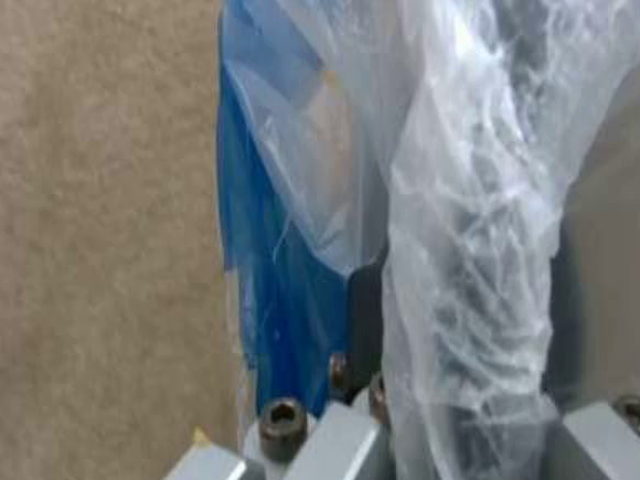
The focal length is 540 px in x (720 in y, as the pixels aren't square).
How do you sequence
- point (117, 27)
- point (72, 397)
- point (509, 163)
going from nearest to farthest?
point (509, 163)
point (72, 397)
point (117, 27)

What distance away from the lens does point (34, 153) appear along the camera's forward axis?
38.4 centimetres

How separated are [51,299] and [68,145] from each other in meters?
0.08

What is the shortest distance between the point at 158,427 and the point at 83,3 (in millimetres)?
239

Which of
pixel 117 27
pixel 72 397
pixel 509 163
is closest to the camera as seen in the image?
pixel 509 163

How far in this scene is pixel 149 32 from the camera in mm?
412

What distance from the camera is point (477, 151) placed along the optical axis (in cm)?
8.4

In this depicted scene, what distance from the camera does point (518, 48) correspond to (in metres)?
0.09

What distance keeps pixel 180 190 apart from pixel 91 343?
0.318 feet

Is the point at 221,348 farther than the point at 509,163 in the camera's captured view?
Yes

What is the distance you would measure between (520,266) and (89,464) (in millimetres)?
332

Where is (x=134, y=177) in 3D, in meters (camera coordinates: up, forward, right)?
(0.033, 0.388, -0.129)

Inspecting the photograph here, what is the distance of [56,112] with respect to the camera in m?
0.39

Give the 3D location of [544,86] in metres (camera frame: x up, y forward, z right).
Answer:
(0.019, 0.085, 0.037)

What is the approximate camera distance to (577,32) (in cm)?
8.5

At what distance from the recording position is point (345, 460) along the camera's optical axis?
82 mm

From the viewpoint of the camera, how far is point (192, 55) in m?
0.41

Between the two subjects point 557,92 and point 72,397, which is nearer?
point 557,92

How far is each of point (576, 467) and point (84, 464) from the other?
33.4 cm

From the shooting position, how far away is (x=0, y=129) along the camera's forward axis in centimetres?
38.5

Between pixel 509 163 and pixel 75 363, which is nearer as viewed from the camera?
pixel 509 163

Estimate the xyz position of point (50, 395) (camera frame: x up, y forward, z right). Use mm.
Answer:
(-75, 352, -171)
